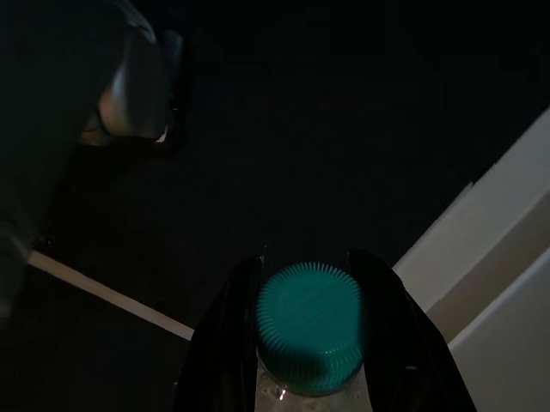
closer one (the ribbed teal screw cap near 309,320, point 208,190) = The ribbed teal screw cap near 309,320
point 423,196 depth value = 595 mm
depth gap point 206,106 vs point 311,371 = 448 mm
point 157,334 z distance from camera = 666 mm
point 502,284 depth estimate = 545 mm
